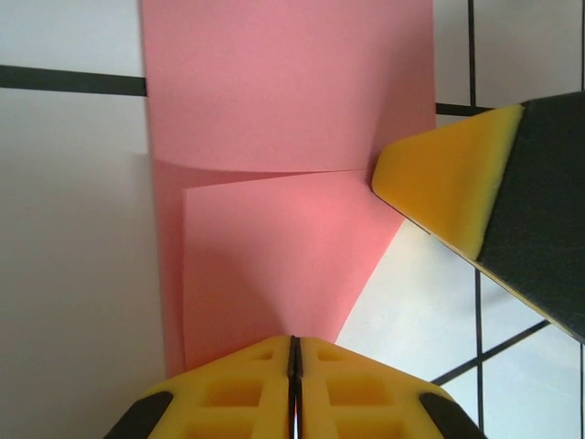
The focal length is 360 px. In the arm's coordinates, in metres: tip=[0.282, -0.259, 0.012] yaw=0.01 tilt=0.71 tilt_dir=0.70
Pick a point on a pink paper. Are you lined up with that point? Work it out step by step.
Pink paper: at (283, 251)
Spot straight below the gripper: (285, 346)
Gap right in the image: about -0.001 m
Gap up in the image: about 0.026 m
Image right, in the arm's axes = (cos(yaw), sin(yaw)) = (cos(0.01), sin(0.01)) = (1.000, 0.010)
Image up, in the arm's axes = (-sin(yaw), cos(yaw)) = (-0.010, 1.000)
Move = gap right * image right + gap up * image up = -0.001 * (1.000, 0.010) + 0.026 * (-0.010, 1.000) = (-0.001, 0.026) m
Goal = tip + move = (0.282, -0.259) + (-0.001, 0.026) = (0.281, -0.233) m
Distance to move = sqrt((-0.001)^2 + 0.026^2) = 0.026 m
Lined up (within 0.02 m)? 0.026 >= 0.02, so no
